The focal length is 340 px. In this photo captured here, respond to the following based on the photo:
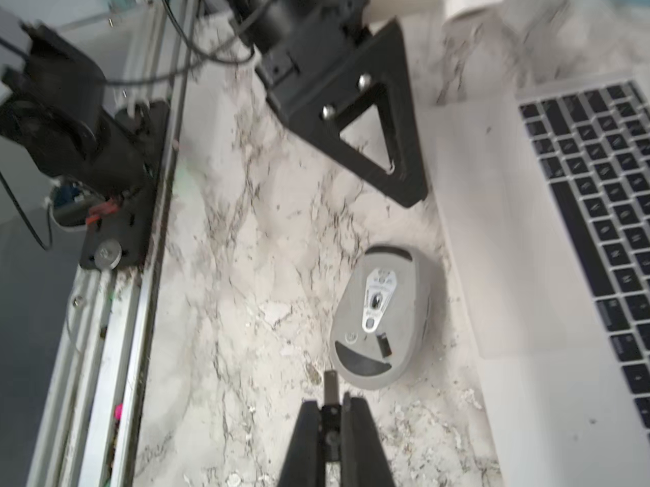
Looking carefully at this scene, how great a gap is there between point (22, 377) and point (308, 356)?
28.0 centimetres

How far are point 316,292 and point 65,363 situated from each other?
0.810ft

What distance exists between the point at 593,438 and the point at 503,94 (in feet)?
0.90

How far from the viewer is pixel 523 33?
0.35m

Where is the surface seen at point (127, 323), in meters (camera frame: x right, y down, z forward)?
(-0.189, 0.071, 0.331)

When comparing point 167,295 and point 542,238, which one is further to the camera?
point 167,295

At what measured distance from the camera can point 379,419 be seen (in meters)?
0.26

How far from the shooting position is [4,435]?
0.32 metres

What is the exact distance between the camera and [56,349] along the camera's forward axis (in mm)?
335

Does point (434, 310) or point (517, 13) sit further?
point (517, 13)

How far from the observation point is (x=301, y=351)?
291 mm

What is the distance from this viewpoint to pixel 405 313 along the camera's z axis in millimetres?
243

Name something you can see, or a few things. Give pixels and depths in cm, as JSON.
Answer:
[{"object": "wireless mouse receiver", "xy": [331, 384], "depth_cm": 10.8}, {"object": "grey mouse", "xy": [383, 316], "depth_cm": 24.9}]

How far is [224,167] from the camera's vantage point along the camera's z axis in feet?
1.23

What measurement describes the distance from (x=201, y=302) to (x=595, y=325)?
320mm

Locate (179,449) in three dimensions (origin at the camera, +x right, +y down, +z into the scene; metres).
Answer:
(-0.118, 0.156, 0.286)

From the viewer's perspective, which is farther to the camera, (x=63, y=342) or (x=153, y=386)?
(x=63, y=342)

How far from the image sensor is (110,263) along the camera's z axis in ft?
1.12
